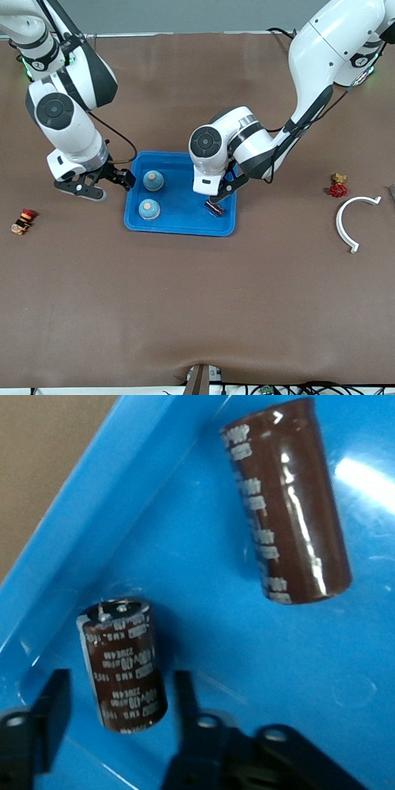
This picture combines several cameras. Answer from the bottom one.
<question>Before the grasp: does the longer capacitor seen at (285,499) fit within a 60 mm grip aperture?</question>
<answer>yes</answer>
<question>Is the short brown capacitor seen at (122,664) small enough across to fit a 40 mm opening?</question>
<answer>yes</answer>
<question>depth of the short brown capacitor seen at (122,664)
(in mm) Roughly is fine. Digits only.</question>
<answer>133</answer>
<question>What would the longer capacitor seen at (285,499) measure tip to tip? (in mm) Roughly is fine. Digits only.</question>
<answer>59</answer>
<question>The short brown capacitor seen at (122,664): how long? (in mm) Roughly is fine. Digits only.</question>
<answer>49</answer>
